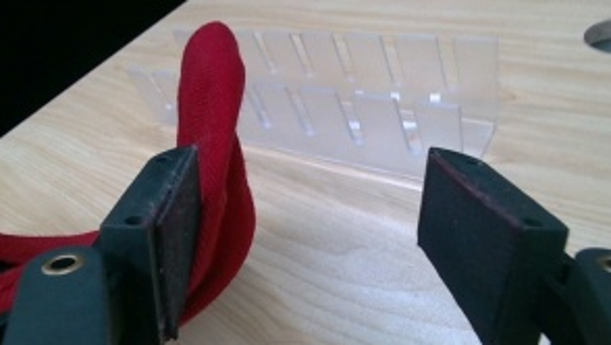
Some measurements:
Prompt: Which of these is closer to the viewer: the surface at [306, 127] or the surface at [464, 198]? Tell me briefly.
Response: Closer: the surface at [464, 198]

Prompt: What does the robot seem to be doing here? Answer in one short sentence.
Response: It seems to be handling a strip of fabric near a slotted holder.

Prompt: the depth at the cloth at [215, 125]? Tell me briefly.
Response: Approximately 14.0 centimetres.

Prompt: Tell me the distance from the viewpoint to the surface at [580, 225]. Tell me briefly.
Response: About 24.7 centimetres.

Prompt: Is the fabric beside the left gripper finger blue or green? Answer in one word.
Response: Red

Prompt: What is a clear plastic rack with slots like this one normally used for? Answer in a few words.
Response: Holding or organizing items

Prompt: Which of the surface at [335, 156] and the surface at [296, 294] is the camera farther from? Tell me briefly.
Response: The surface at [335, 156], I'd say.

